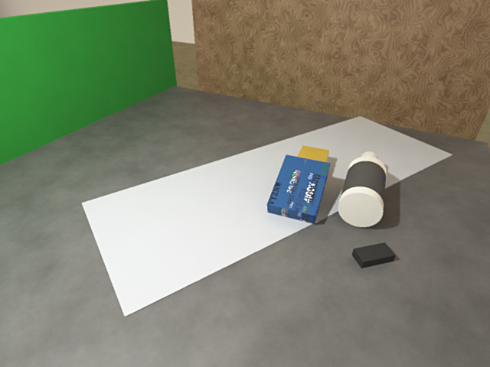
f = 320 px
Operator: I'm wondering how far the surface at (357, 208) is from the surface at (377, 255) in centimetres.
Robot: roughly 7 centimeters
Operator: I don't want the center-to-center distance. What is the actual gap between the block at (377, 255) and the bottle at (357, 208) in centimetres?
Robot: roughly 3 centimeters
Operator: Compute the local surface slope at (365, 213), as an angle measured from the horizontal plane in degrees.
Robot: roughly 90 degrees
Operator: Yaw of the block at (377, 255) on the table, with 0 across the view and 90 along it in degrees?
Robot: roughly 15 degrees
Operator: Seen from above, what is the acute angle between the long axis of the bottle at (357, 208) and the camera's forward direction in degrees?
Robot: roughly 22 degrees
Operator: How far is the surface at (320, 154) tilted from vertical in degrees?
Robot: roughly 90 degrees
